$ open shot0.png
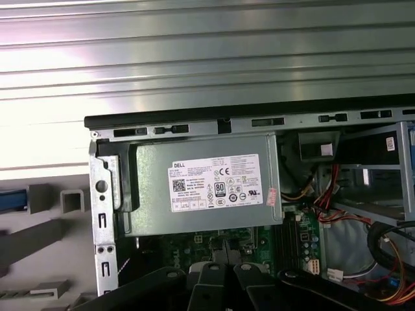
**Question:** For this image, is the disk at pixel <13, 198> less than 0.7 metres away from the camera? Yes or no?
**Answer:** yes

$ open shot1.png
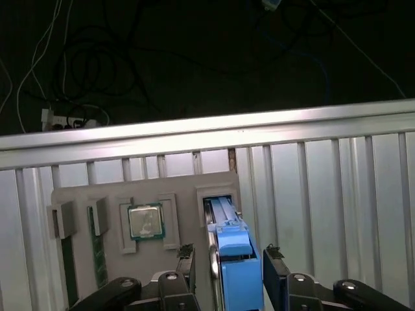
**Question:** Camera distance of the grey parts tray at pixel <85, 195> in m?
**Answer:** roughly 0.276 metres

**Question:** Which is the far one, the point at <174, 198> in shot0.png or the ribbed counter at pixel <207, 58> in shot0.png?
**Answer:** the ribbed counter at pixel <207, 58> in shot0.png

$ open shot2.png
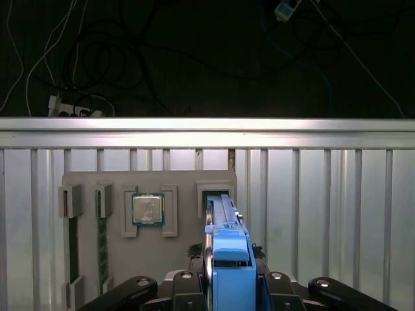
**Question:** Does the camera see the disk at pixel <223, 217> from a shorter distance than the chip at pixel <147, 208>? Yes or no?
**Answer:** yes

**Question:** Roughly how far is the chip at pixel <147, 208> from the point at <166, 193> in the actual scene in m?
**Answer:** roughly 0.028 metres

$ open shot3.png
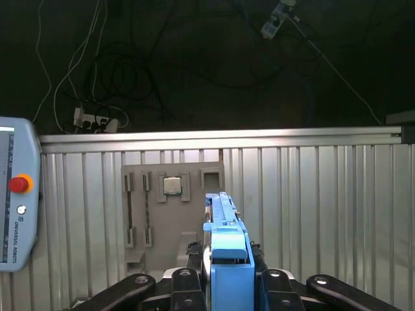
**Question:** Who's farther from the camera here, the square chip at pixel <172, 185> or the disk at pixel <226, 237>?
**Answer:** the square chip

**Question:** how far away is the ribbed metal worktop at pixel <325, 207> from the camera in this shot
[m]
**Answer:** roughly 0.531 metres

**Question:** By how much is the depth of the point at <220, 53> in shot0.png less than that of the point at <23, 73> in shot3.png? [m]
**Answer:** 0.952 metres

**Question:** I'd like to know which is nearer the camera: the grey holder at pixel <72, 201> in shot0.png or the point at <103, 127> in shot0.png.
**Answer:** the point at <103, 127> in shot0.png

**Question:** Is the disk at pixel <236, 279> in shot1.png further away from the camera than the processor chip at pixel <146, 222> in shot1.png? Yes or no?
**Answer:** no

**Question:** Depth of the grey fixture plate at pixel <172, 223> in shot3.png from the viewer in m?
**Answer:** roughly 0.516 metres

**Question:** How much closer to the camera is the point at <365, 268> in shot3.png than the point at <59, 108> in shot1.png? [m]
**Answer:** 0.551 metres

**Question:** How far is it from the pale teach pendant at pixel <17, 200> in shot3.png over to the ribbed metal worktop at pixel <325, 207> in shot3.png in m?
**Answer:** roughly 0.606 metres

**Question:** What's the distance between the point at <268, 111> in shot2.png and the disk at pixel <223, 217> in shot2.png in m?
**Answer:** roughly 1.026 metres

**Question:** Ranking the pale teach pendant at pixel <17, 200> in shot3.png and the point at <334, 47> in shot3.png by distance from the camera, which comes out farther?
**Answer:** the point at <334, 47> in shot3.png

